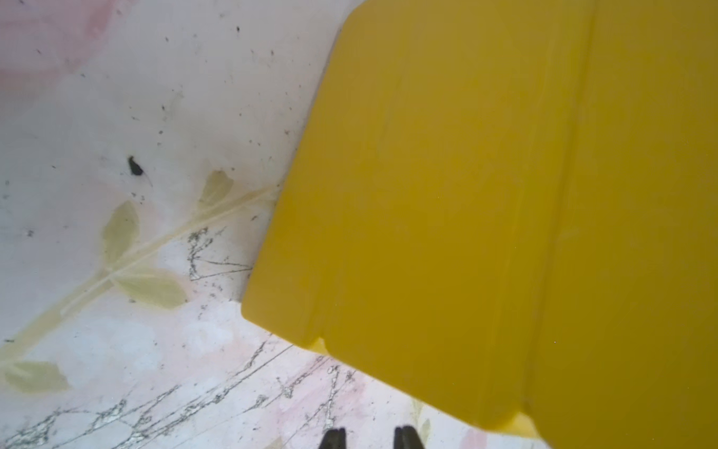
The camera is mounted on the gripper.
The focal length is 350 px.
So is the spot at 390,184 further from the camera than 8 centimetres, would you say? Format: JSON -> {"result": true}
So is the spot at 367,50 further from the camera than 10 centimetres, would you say? Format: JSON -> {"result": true}
So is the spot at 133,400 further from the camera than 20 centimetres, would you say? Format: JSON -> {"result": false}
So is the spot at 691,296 further from the camera than 10 centimetres, would you say? Format: JSON -> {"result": false}
So is the spot at 653,175 further from the camera than 4 centimetres, would you say? Format: JSON -> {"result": true}
So is the spot at 61,192 further from the camera than 30 centimetres, would you say? Format: JSON -> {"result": false}
What distance separates the spot at 18,48 from the camera (cm)? Roughly is fine. Format: JSON -> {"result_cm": 14}
